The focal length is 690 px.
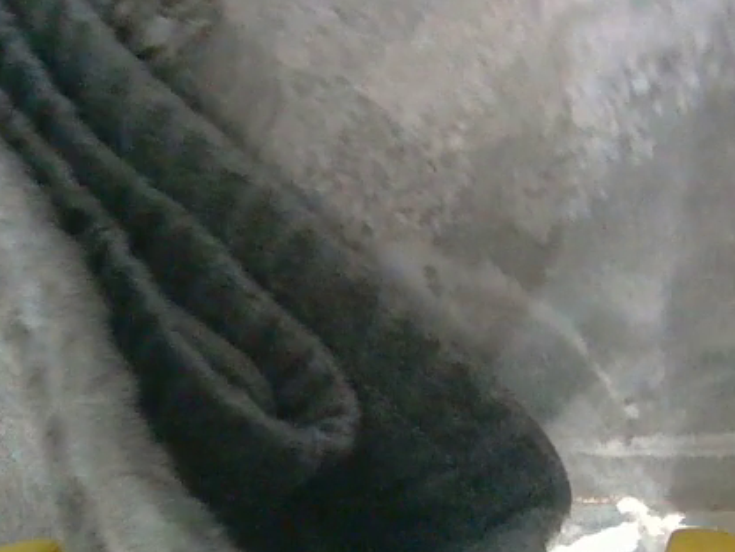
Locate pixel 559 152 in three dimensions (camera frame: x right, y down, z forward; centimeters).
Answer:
(2.5, -1.6, 9.0)

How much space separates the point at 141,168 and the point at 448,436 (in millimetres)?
63

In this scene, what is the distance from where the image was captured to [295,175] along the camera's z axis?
10.9cm

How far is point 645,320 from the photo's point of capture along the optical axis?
0.09 meters

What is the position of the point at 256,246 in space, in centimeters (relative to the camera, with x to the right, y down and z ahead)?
(-1.7, -0.5, 10.8)

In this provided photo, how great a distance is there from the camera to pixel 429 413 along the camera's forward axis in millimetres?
103

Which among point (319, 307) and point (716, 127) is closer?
point (716, 127)

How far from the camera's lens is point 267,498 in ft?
0.32

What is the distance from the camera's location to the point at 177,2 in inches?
4.25

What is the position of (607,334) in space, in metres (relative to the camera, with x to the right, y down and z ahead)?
(0.033, 0.008, 0.095)

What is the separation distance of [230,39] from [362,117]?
0.081ft

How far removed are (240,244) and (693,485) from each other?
0.08m

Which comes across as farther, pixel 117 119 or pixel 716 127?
pixel 117 119

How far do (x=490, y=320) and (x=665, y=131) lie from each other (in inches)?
1.38

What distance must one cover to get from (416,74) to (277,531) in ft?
0.22

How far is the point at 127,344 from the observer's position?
9.5 cm

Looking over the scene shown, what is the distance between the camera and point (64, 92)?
0.11m

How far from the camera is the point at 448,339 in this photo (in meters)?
0.10

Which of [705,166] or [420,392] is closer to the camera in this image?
[705,166]

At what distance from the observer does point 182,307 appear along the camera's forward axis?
0.344 ft

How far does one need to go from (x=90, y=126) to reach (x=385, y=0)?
5.1 cm
